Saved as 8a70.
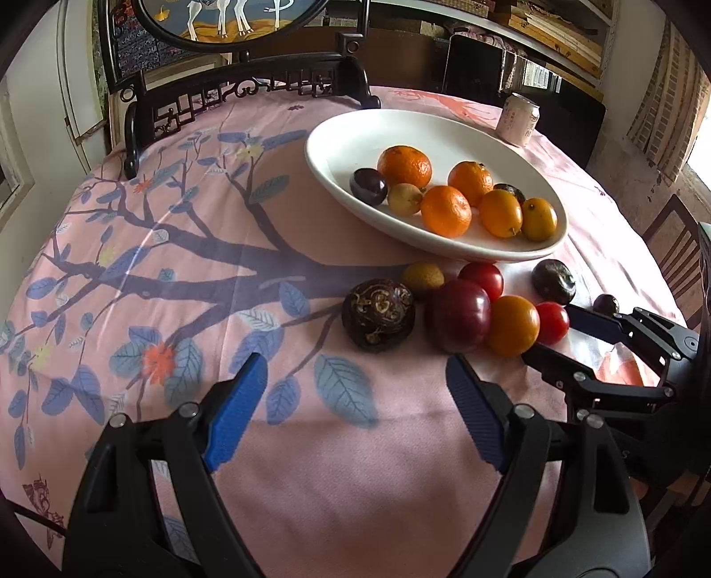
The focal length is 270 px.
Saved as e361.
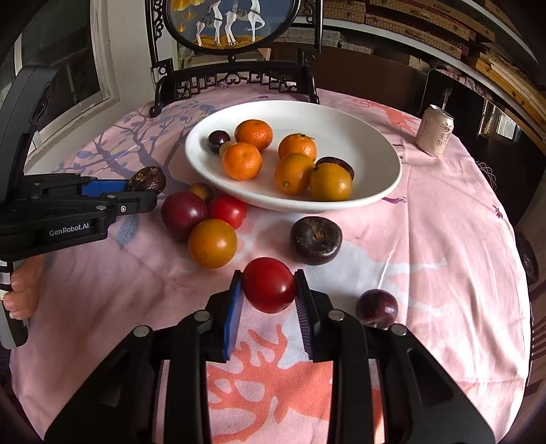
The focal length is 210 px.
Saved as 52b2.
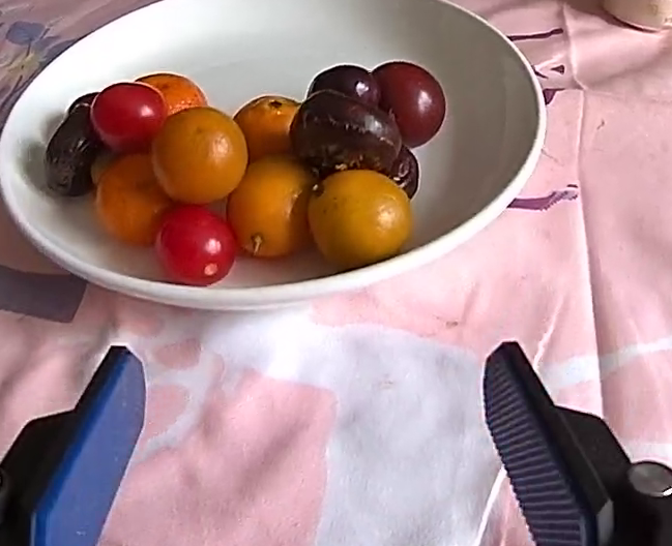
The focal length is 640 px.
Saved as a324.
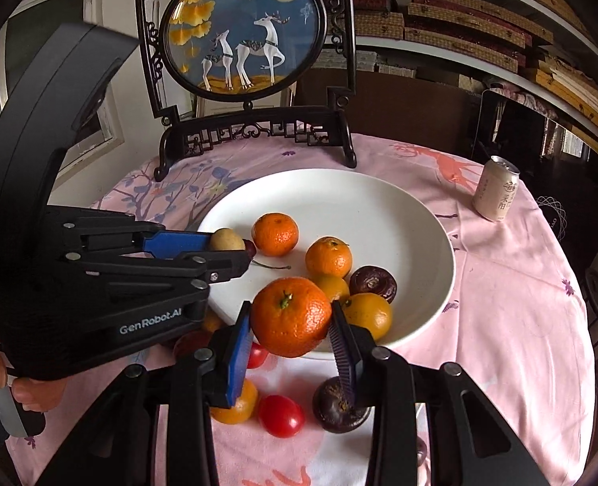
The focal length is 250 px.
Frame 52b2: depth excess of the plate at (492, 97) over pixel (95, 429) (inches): 7.9
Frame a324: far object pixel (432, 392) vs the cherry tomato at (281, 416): cherry tomato at (281, 416)
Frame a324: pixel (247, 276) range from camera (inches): 8.9
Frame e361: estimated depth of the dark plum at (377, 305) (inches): 4.4
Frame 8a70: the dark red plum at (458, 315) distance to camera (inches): 5.1
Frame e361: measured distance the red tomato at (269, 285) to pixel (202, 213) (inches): 3.4
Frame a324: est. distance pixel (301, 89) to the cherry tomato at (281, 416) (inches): 49.7
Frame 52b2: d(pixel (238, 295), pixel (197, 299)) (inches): 0.5
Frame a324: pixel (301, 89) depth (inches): 40.9
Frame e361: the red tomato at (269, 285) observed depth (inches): 4.2
